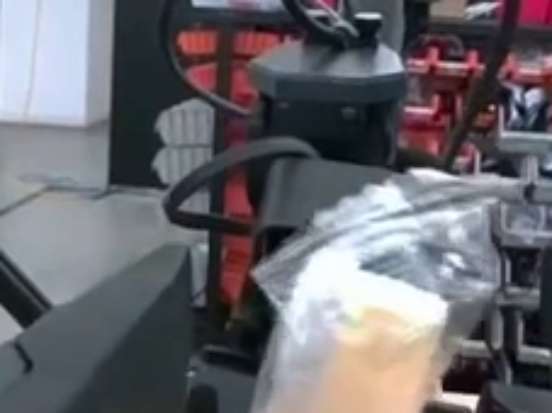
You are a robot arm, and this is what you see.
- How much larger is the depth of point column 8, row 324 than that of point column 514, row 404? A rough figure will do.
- Point column 8, row 324 is 264 cm farther back.
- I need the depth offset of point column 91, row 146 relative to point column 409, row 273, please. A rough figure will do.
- Roughly 489 cm farther from the camera.
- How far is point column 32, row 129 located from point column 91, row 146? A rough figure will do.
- Straight line: 48 cm.
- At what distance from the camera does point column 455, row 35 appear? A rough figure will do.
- 209 cm or so.
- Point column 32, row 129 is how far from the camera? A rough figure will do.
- About 519 cm.
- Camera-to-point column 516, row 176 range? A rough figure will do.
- 210 cm, roughly.
